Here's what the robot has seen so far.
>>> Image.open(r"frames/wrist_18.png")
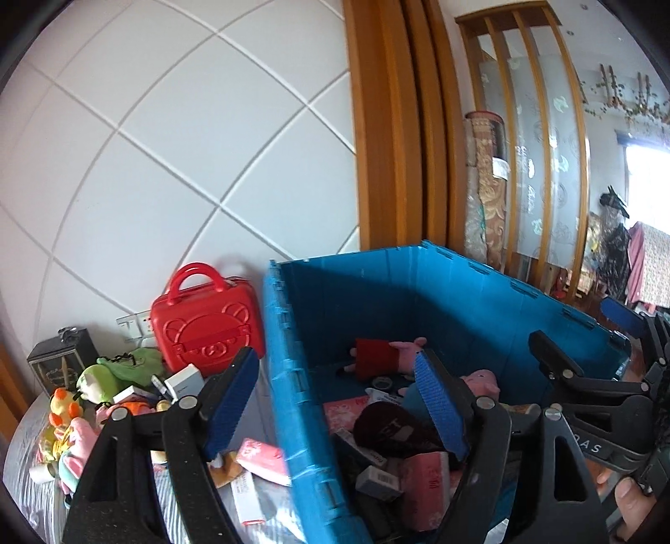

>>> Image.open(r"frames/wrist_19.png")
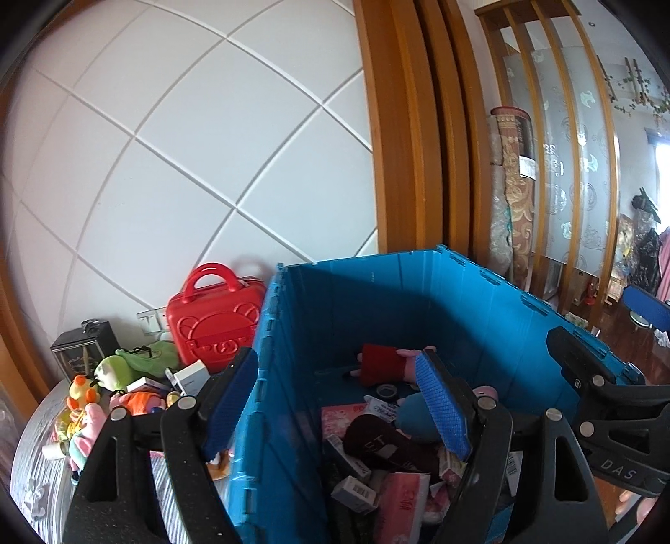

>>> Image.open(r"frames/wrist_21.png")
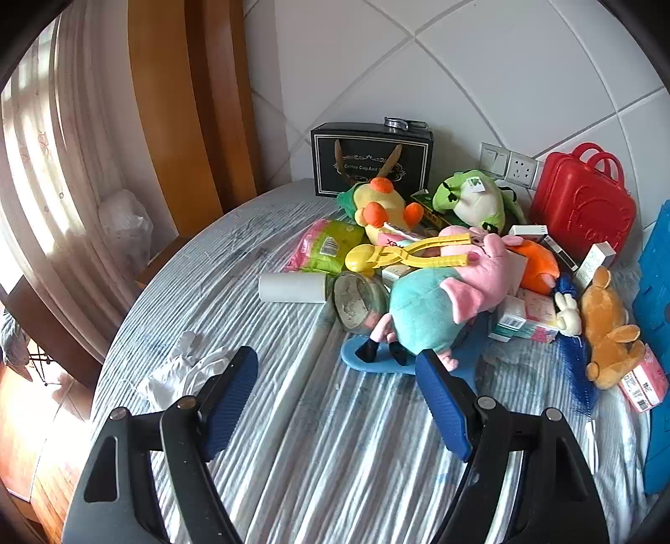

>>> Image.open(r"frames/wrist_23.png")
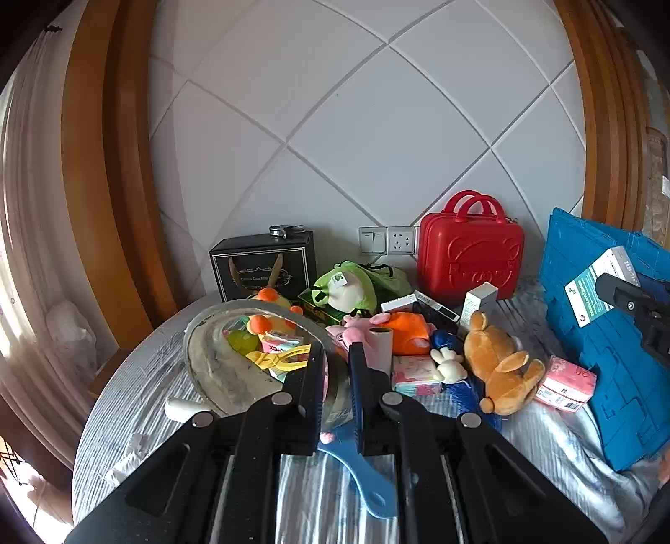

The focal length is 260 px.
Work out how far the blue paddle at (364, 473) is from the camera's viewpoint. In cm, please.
28.2 cm.
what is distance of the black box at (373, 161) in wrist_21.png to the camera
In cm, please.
52.3 cm.
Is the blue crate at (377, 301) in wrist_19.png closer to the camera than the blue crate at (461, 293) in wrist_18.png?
No.
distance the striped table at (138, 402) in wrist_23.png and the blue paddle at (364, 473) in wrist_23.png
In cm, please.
46.8 cm.
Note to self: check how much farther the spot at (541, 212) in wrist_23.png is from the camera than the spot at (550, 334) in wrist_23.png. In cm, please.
16.8 cm.
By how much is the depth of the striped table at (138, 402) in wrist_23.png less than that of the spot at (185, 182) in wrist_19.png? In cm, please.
22.0 cm.
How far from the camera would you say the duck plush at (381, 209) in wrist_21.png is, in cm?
39.6 cm.
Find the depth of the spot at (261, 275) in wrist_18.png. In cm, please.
77.6 cm.
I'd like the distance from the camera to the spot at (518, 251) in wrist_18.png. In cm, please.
116.3 cm.
